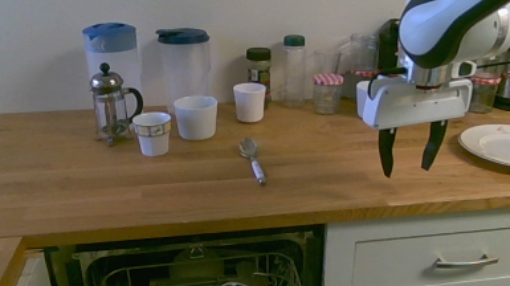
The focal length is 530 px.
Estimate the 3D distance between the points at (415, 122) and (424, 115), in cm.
1.9
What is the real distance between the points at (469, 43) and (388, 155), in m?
0.255
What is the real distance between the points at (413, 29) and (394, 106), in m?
0.176
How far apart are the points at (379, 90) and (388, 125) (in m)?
0.063
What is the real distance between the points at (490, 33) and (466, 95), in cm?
20.2
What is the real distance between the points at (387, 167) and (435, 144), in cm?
9.7
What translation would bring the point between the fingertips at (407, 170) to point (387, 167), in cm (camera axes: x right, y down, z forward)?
-4.3, -0.5, -3.1
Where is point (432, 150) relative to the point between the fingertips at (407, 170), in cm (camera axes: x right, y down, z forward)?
4.2, -3.5, -0.9
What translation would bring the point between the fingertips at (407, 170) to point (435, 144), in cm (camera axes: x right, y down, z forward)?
4.5, -4.4, -1.4
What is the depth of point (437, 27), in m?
0.674
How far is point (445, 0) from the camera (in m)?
0.663
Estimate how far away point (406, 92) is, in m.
0.848
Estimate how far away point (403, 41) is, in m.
0.718
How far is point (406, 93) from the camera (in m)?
0.850
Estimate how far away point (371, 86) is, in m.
0.836
